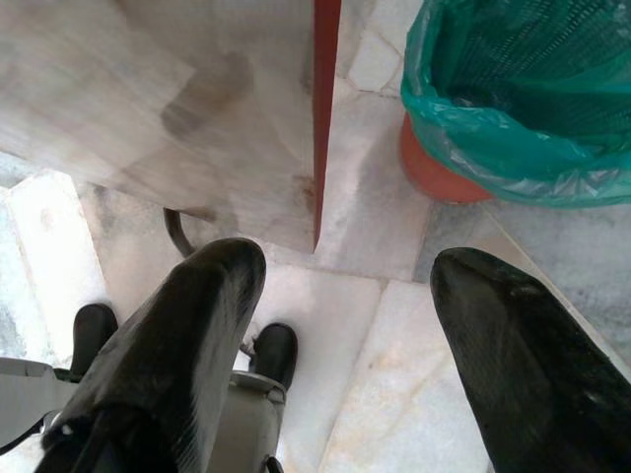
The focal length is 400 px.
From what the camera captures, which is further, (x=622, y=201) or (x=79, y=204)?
(x=79, y=204)

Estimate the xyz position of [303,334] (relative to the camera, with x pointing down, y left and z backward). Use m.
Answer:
(0.162, 0.017, -0.640)

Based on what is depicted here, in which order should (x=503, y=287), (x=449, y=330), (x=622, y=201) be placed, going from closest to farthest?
(x=503, y=287) < (x=449, y=330) < (x=622, y=201)

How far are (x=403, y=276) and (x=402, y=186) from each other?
147mm

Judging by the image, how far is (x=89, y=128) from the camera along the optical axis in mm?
203

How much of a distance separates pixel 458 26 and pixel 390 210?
0.284 meters

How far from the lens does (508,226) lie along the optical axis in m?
0.643

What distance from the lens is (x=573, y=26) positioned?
45.5cm

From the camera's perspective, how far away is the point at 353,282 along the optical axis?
64.4 cm

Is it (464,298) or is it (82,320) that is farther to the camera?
(82,320)

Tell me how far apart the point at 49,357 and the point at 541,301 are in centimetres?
77.3

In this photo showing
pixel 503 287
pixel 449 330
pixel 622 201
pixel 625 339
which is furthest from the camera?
pixel 625 339

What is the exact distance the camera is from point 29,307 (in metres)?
0.661

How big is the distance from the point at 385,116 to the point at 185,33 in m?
0.613

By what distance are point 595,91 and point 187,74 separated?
50.6cm

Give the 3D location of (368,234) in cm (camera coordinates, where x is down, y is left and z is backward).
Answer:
(0.0, -8.9, -65.1)

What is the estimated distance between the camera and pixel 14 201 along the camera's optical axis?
2.227 feet

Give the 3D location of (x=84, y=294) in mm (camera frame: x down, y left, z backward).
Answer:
(99, 380, -657)

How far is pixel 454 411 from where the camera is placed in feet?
2.027

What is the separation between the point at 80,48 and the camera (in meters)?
0.114

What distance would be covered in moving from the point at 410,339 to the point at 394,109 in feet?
1.247

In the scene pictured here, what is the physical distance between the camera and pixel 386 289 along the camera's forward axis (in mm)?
640

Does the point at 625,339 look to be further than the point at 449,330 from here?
Yes
